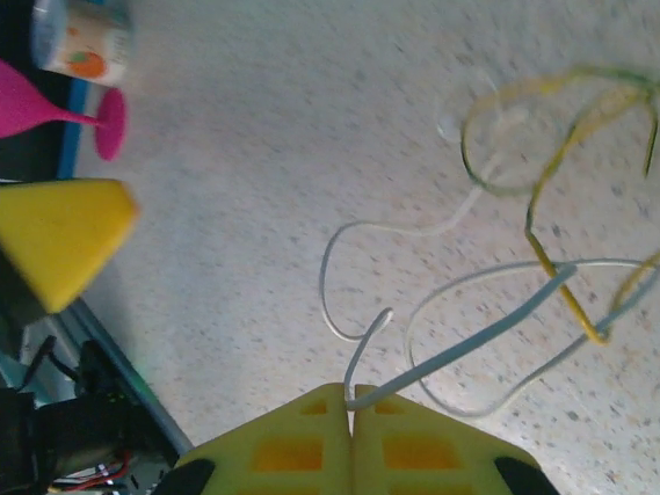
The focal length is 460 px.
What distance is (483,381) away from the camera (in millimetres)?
202

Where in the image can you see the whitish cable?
(472, 342)

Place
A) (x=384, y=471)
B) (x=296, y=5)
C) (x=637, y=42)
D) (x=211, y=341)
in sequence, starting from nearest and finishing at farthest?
(x=384, y=471) < (x=637, y=42) < (x=296, y=5) < (x=211, y=341)

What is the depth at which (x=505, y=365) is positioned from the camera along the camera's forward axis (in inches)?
7.70

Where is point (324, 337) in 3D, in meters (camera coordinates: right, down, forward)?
(-0.003, 0.053, 0.268)

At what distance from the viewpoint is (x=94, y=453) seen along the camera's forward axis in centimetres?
39.0

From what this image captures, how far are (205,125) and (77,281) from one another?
0.20 metres

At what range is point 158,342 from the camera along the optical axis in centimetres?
39.9

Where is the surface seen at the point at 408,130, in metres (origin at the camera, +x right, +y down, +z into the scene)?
(0.040, -0.060, 0.230)

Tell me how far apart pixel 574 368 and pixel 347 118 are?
0.17 meters

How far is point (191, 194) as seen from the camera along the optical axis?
0.36 m

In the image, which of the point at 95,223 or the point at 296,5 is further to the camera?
the point at 296,5

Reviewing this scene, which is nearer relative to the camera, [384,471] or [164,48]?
[384,471]

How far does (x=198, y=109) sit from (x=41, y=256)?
21.2 centimetres

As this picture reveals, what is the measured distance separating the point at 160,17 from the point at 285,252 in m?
0.27

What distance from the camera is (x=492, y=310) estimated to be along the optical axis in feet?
0.66

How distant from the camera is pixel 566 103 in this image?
179mm

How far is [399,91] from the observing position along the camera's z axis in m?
0.23
